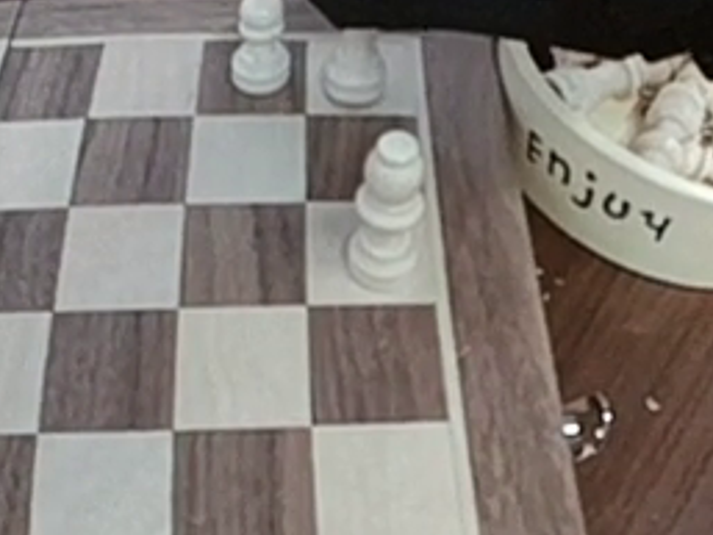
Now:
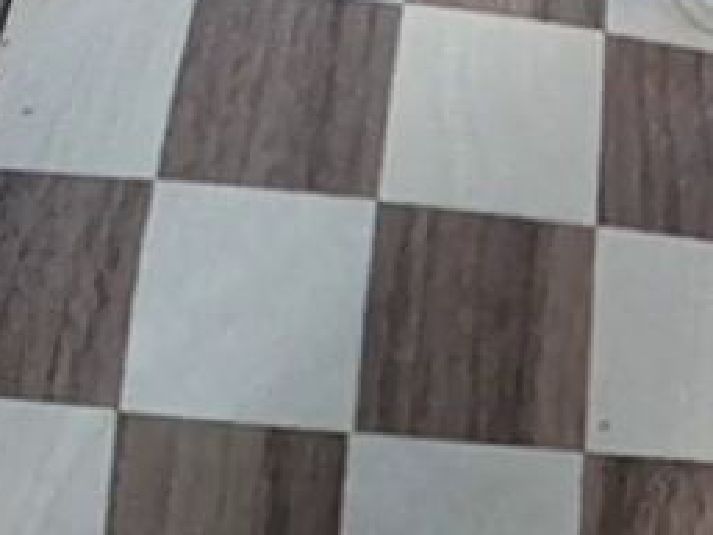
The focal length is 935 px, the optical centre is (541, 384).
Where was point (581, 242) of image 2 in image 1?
[302, 437]
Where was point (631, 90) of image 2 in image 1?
[326, 338]
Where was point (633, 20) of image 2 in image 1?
[325, 294]
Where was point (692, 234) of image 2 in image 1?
[375, 420]
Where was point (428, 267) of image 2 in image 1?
[208, 465]
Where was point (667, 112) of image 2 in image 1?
[351, 347]
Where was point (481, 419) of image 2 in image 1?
out of view
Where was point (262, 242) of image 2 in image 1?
[105, 463]
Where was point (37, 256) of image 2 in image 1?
out of view
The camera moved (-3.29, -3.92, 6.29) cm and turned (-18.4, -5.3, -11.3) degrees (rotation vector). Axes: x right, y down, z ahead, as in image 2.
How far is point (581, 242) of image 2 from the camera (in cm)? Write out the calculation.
Same point in image 1: (302, 437)
Lens distortion: small
Without the rotation = (302, 437) rotated by (18.4, 5.3, 11.3) degrees = (409, 93)
Parallax in x = 409 - 581 = -172 px
Pixels from centre = 409 - 541 = -132 px
Depth = (focal length * move right - pixels from centre * move ahead) / parallax = (935 * (-3.29) - (-132) * 6.29) / (-172) = (-3076.15 - (-830.28)) / (-172) = -2245.87 / (-172) = 13.1 cm
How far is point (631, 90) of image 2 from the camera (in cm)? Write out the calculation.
Same point in image 1: (326, 338)
Lens distortion: too large to triangulate
Depth by eye: about 12.9 cm
